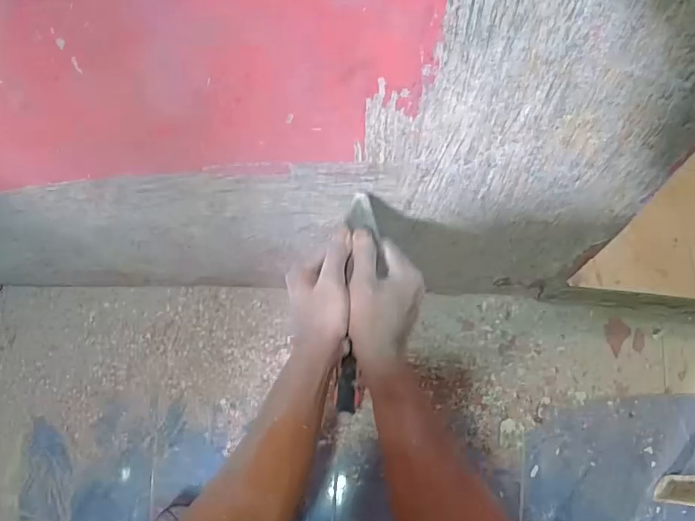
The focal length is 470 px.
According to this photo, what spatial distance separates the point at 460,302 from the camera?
743mm

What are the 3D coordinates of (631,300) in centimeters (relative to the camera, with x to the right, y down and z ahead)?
(48.9, 5.5, 69.4)

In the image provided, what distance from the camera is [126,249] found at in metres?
0.633

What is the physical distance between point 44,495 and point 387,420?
682mm

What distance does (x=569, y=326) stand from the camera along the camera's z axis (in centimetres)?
74.1

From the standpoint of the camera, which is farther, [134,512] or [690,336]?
[690,336]

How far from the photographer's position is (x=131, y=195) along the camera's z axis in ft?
1.638

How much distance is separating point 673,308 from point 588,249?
333 mm

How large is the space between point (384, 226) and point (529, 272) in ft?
0.867

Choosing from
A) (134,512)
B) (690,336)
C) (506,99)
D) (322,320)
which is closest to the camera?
(506,99)

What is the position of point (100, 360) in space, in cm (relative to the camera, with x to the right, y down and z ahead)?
(-43.8, 16.7, 72.8)

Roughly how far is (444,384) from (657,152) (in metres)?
0.471

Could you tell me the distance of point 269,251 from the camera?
2.092 feet

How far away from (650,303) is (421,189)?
0.550 metres

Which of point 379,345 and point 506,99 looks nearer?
point 506,99

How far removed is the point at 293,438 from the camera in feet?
1.256

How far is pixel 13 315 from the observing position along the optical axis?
2.500 feet

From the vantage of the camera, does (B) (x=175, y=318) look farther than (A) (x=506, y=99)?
Yes

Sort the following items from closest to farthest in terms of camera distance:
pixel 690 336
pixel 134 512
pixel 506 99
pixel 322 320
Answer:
pixel 506 99 < pixel 322 320 < pixel 134 512 < pixel 690 336

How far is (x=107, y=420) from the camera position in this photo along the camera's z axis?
0.691 metres

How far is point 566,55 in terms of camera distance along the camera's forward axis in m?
0.294

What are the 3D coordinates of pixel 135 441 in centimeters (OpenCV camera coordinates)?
(-35.5, 29.4, 67.5)

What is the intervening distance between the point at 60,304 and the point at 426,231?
684 mm
